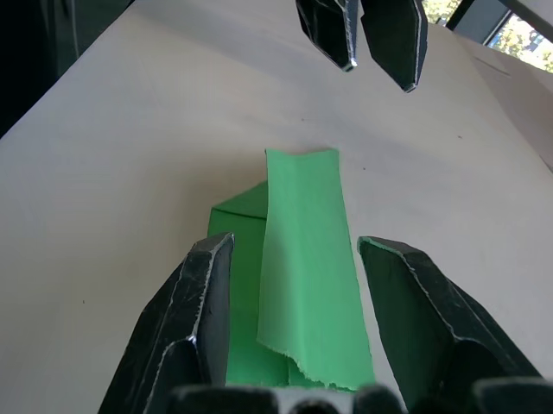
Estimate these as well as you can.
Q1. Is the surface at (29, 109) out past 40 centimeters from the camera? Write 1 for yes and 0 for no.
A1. 0

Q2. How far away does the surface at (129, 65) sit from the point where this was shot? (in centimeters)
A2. 20.3 centimeters

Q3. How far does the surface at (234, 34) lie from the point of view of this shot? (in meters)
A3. 0.272 meters

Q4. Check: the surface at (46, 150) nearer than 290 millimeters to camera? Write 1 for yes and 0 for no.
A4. 1

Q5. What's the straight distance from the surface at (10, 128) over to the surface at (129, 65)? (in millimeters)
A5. 74 millimeters

